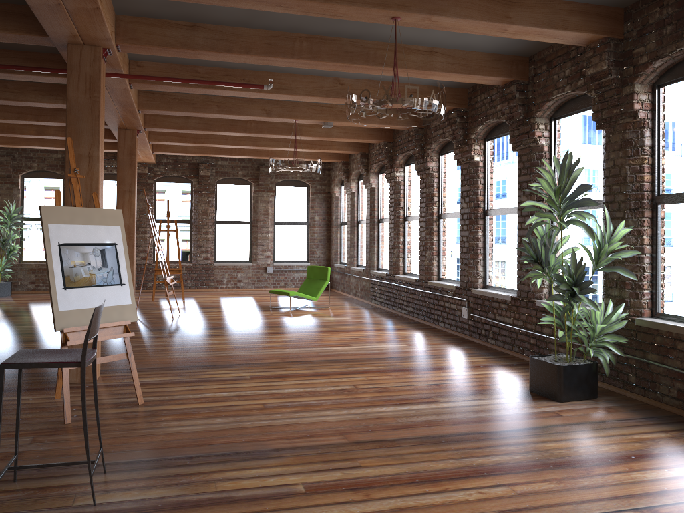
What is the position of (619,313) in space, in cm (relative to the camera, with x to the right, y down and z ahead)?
(237, 72, 506)

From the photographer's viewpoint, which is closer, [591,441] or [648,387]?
[591,441]

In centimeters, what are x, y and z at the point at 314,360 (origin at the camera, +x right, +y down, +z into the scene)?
(-30, 144, 648)

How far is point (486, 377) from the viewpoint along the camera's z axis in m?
5.75

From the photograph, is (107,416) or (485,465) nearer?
(485,465)

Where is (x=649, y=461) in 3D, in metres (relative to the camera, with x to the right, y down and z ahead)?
(1.87, 1.42, 3.61)

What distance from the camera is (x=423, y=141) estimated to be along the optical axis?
31.0 ft

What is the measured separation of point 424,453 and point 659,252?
2.84m

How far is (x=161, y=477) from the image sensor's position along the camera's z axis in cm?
330

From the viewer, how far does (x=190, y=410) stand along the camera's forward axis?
15.0 ft

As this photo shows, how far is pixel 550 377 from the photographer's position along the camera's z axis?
499cm

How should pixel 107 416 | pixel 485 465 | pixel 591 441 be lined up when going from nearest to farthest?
pixel 485 465 < pixel 591 441 < pixel 107 416

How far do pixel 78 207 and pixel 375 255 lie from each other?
802 cm

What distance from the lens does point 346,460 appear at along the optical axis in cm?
357

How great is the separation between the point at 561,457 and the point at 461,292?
15.0 ft

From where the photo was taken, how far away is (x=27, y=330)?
8.30m

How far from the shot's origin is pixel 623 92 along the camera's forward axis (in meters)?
5.19

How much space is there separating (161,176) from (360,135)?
600cm

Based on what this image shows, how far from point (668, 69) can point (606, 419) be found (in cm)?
291

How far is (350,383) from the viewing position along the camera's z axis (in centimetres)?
546

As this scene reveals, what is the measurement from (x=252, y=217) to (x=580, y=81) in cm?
1051

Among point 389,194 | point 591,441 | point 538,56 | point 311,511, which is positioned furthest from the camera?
point 389,194

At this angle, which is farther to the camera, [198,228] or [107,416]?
[198,228]
